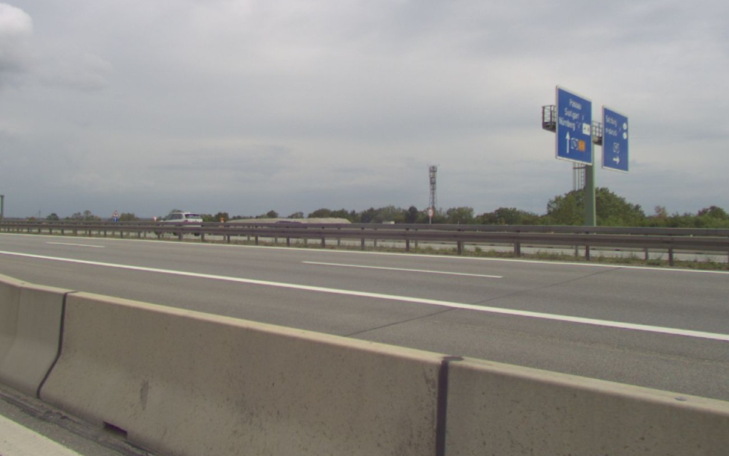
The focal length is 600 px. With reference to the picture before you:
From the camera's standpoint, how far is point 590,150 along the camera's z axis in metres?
41.0

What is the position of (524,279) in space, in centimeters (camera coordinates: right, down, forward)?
(324, 102, 1274)

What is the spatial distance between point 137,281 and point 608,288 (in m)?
9.36

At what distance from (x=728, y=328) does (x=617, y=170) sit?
40.7 m

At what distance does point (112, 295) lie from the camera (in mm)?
10477

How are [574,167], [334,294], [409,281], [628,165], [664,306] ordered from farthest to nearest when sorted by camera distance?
[628,165], [574,167], [409,281], [334,294], [664,306]

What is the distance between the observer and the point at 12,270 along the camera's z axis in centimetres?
1538

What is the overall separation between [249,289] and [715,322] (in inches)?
292

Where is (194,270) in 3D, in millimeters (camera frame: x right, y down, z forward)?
(-4364, 1053, 15054)

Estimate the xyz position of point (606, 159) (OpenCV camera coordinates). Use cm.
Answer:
(1675, -464, 4358)

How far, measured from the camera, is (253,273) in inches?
554

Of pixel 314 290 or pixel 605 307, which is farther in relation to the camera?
pixel 314 290

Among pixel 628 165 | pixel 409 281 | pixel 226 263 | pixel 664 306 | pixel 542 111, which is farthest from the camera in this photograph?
pixel 628 165

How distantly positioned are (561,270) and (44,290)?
11.2 m

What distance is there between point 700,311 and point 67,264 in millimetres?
15838

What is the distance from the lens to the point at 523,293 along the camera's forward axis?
34.7 ft

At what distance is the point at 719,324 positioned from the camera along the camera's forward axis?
778cm

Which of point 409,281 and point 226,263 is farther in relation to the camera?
point 226,263

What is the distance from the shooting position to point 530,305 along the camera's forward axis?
9.31 meters

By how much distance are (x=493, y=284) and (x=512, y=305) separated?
9.39 feet

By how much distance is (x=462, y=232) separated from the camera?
19.2 m

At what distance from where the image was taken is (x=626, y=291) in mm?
10828

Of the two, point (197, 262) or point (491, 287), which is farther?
point (197, 262)
